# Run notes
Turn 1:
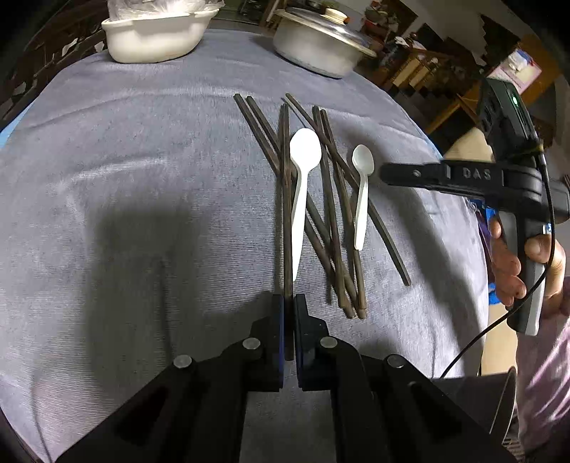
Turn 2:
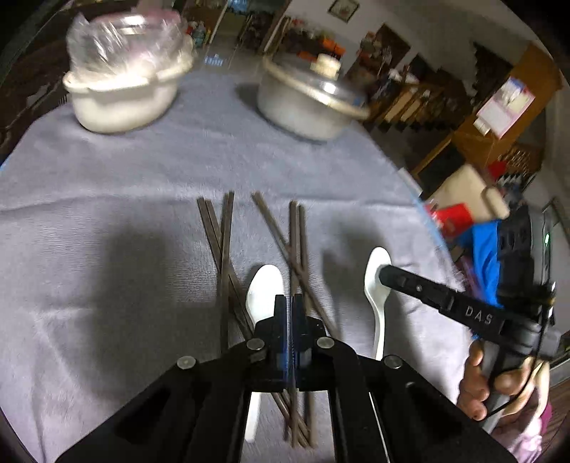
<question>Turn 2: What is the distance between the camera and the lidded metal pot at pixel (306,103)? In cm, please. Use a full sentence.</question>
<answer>Looking through the camera, the lidded metal pot at pixel (306,103) is about 28cm away.</answer>
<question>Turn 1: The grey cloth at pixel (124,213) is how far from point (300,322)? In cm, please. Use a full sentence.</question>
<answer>The estimated distance from the grey cloth at pixel (124,213) to point (300,322) is 14cm.</answer>
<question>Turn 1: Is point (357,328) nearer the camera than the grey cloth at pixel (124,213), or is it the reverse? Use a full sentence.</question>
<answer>Depth-wise, of point (357,328) and the grey cloth at pixel (124,213), the nearer is the grey cloth at pixel (124,213).</answer>
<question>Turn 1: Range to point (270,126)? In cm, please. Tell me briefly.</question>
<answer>The estimated depth of point (270,126) from the camera is 21cm.</answer>
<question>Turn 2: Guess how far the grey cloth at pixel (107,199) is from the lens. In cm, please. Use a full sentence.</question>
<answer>The z-distance from the camera to the grey cloth at pixel (107,199) is 16cm.</answer>
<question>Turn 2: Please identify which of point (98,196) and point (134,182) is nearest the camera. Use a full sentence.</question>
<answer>Of point (98,196) and point (134,182), the one in front from the camera's view is point (98,196).</answer>
